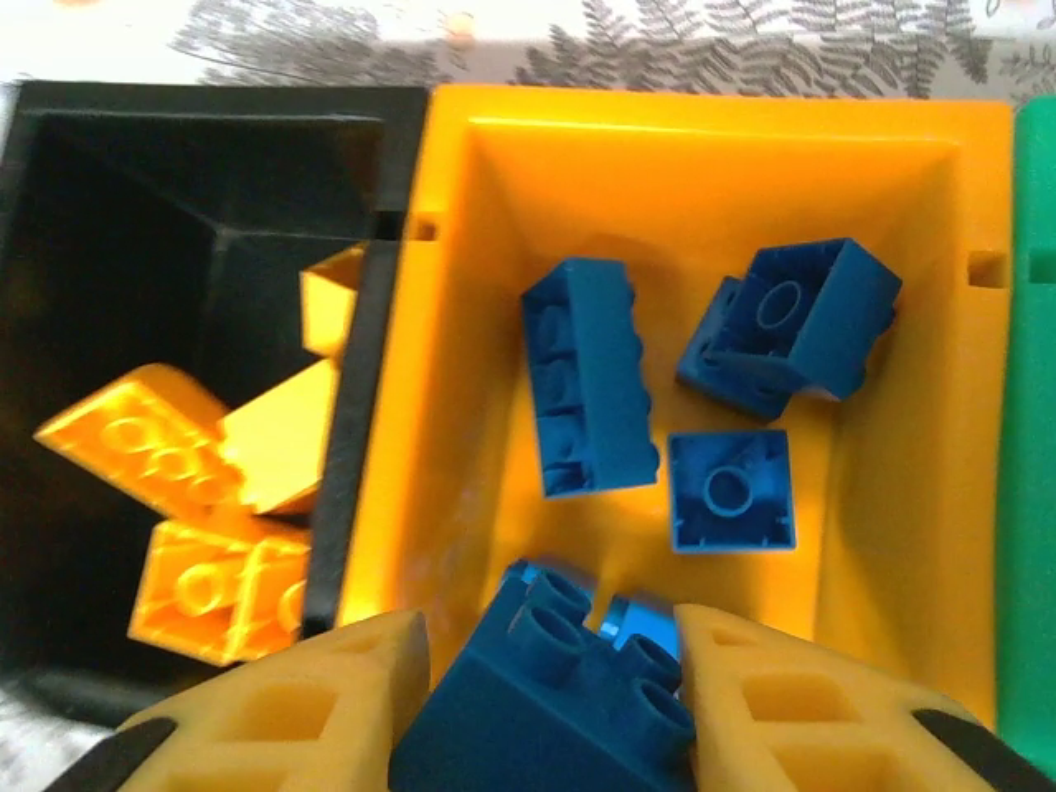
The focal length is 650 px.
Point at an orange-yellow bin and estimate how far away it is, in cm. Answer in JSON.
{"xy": [672, 185], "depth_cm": 15.5}
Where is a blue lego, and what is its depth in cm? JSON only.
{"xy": [584, 345], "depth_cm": 17.3}
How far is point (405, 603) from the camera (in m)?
0.14
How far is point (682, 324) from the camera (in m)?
0.20
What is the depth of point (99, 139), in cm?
17.6
